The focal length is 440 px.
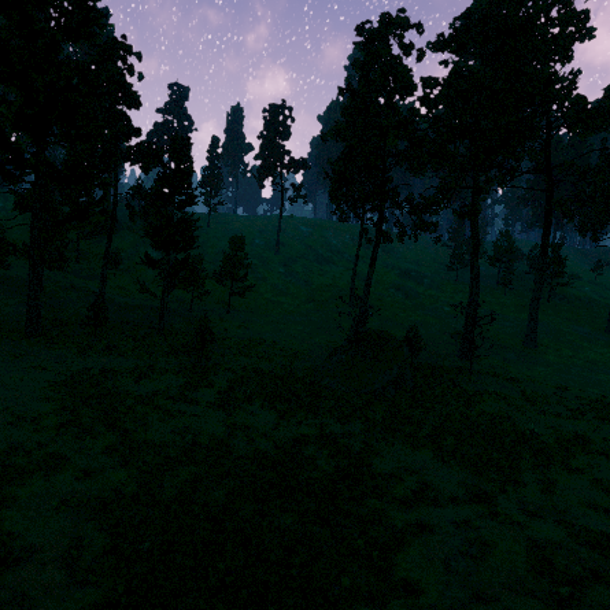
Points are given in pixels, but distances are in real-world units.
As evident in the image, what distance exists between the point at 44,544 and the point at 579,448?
24086mm

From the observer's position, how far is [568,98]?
122 ft

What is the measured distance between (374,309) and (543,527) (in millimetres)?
42960

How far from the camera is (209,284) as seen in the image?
190 feet

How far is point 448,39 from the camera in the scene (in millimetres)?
37793

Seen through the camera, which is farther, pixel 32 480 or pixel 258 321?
pixel 258 321

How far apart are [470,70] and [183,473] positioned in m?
38.0

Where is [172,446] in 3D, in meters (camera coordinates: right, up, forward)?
(-5.66, -5.90, 18.46)

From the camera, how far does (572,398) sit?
32068mm

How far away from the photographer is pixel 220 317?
145 ft

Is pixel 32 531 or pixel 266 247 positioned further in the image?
pixel 266 247

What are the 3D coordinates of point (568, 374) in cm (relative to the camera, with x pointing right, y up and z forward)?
(2167, -567, 3858)

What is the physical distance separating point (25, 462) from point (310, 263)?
59.8 metres

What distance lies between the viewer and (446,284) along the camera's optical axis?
70.3 meters

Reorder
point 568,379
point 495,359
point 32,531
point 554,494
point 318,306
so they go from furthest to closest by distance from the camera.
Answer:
point 318,306, point 495,359, point 568,379, point 554,494, point 32,531

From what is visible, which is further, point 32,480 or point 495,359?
point 495,359

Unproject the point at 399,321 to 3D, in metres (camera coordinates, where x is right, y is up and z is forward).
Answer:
(11.02, -1.81, 53.32)

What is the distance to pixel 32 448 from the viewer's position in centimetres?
1662

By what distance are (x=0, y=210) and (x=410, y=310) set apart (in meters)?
61.3

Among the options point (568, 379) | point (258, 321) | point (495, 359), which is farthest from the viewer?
point (258, 321)

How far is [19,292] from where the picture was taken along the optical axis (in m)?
39.0

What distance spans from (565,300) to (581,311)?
3747 mm

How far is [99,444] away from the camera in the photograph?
17.8 metres
